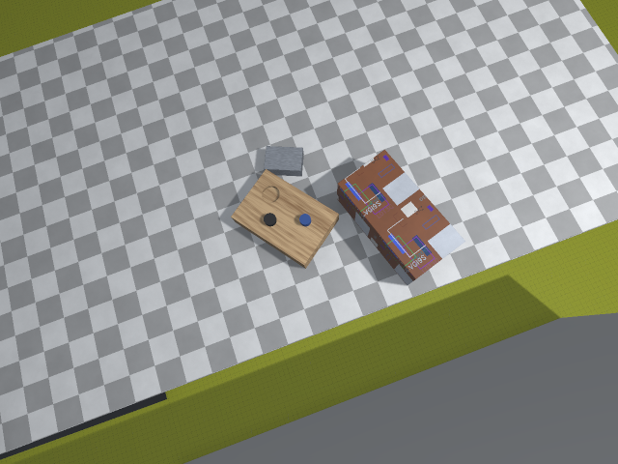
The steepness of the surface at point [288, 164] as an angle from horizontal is 2 deg.
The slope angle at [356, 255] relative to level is 0 deg.
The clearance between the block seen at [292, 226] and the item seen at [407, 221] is 2.6 cm.
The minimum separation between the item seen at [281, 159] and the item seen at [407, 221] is 9.8 cm.
